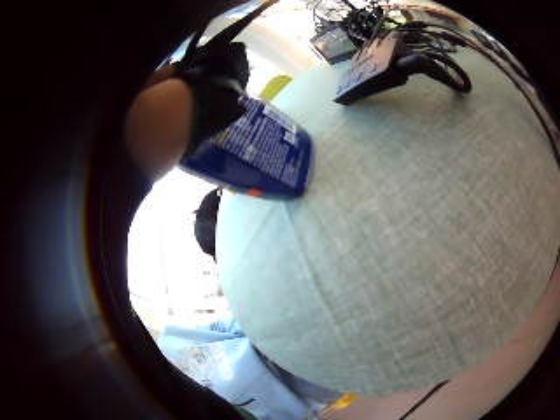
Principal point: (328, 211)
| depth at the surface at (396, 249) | 0.07 metres |
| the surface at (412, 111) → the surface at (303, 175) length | 0.10 metres |
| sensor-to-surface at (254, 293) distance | 0.15 metres |
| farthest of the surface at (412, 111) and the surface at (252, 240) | the surface at (252, 240) |
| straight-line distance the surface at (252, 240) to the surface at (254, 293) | 0.07 metres |
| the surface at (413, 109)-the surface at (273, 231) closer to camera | the surface at (413, 109) |
